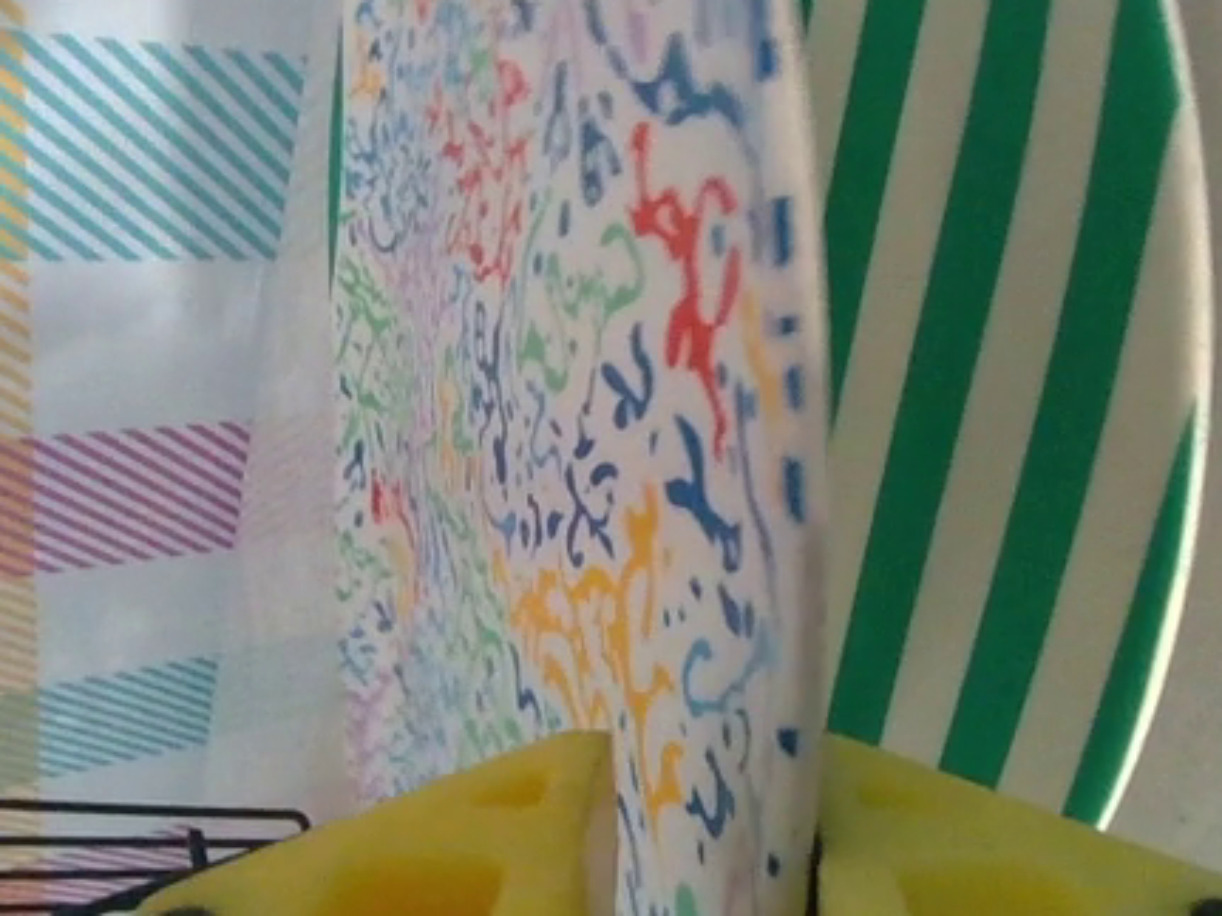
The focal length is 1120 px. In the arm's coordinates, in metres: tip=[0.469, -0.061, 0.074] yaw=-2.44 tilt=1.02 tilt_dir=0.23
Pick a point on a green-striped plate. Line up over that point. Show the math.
Green-striped plate: pixel (1010, 154)
Spot straight below the gripper: (1043, 682)
Gap right in the image ≈ -0.005 m
Gap up in the image ≈ 0.055 m
Image right, in the arm's axes = (cos(yaw), sin(yaw)) = (cos(-2.44), sin(-2.44)) = (-0.764, -0.645)
Image up, in the arm's axes = (-sin(yaw), cos(yaw)) = (0.645, -0.764)
Move = gap right × image right + gap up × image up = -0.005 × (-0.764, -0.645) + 0.055 × (0.645, -0.764) = (0.039, -0.039) m
Target = tip + move = (0.469, -0.061) + (0.039, -0.039) = (0.508, -0.100) m
Length of the move = √(0.039² + (-0.039)²) = 0.055 m
Lined up to begin with (within 0.02 m)? 0.055 ≥ 0.02, so no
